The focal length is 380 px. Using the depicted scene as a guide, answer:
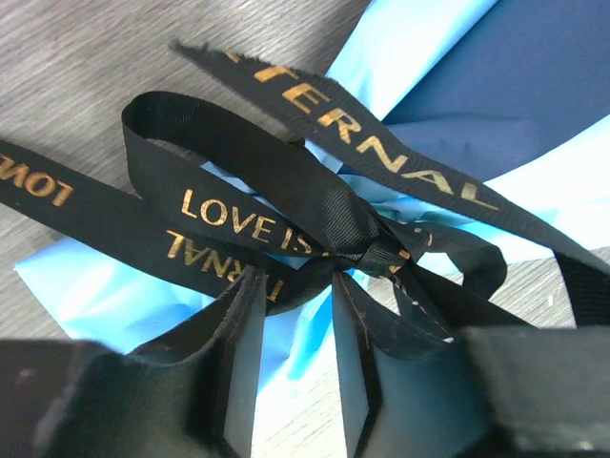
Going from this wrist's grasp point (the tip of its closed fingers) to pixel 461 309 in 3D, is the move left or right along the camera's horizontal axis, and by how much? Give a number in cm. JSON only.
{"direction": "right", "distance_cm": 5.0}

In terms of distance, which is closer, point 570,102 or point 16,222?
point 570,102

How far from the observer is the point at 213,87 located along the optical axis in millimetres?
179

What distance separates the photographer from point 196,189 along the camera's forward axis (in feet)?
0.45

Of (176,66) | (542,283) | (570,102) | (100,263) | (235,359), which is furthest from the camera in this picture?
(542,283)

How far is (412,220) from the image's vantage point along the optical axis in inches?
5.82

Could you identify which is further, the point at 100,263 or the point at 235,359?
the point at 100,263

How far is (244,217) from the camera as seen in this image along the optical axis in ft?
0.45

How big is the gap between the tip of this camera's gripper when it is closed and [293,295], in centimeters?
0.8

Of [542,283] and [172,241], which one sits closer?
[172,241]

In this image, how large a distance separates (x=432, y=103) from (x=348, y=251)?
0.234ft

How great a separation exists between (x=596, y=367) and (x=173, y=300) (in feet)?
0.53

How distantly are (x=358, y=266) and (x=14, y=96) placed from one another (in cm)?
16.3

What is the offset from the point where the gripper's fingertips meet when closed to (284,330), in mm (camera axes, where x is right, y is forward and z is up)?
(-6, 12, -25)

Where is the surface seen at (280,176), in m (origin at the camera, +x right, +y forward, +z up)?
(-0.009, 0.139, 0.020)

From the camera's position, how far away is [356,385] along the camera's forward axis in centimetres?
7.6

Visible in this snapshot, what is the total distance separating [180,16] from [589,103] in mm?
165

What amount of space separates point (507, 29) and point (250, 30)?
111 mm

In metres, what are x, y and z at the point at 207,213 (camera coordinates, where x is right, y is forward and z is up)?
(-0.036, 0.137, 0.006)

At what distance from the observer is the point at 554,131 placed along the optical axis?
123 millimetres

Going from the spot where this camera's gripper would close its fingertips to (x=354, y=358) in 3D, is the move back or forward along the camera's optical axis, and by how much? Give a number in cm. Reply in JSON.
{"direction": "back", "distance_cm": 6.9}

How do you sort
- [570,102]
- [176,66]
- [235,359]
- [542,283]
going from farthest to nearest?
[542,283] → [176,66] → [570,102] → [235,359]

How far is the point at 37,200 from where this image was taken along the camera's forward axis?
0.15 m

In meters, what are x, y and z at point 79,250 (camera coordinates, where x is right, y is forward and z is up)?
(-0.093, 0.153, -0.008)

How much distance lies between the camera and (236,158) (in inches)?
5.91

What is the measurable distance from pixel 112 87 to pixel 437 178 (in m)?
0.15

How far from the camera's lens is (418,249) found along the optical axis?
132 millimetres
